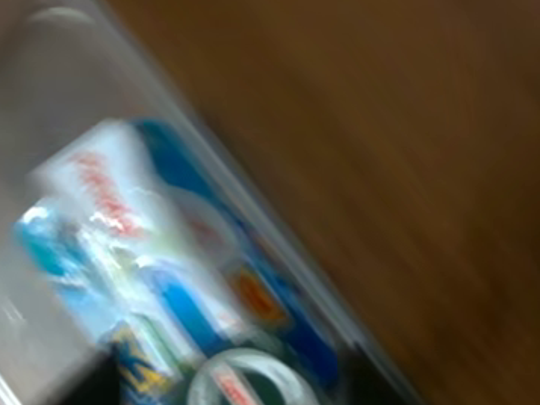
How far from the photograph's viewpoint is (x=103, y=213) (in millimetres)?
241

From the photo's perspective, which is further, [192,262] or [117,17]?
[117,17]

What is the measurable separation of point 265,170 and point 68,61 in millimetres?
142

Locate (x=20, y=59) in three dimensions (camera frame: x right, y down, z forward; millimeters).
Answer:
(-160, -91, 302)

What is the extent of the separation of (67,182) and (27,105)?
9.2 centimetres

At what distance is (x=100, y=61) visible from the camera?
29.8cm

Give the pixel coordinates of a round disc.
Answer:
(256,404)

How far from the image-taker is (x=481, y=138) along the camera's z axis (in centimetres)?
28.4

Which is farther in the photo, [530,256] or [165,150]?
[530,256]

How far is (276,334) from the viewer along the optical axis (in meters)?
0.24

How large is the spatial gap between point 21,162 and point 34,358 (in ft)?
0.41

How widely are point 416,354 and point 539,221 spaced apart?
10.0 centimetres

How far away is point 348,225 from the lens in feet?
0.94

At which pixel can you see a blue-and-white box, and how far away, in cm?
[141, 272], 23.8 cm

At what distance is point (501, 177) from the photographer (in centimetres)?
28.3

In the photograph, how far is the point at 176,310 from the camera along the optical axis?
0.24 meters

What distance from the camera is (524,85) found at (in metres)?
0.28

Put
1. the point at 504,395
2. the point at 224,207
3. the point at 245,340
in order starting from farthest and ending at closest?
the point at 504,395
the point at 224,207
the point at 245,340

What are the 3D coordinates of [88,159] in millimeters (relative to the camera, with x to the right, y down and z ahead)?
(-92, -22, 242)
